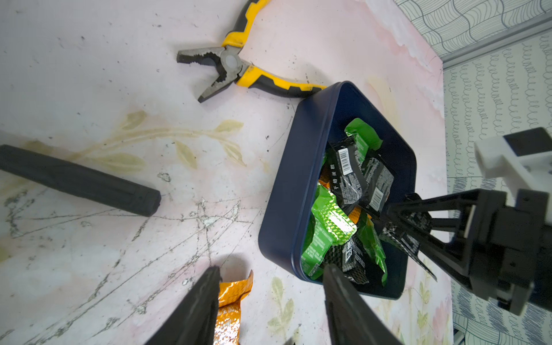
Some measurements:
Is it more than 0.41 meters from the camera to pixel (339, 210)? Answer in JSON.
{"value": false}

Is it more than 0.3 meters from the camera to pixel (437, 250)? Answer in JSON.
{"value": false}

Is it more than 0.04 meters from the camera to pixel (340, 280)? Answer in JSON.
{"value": true}

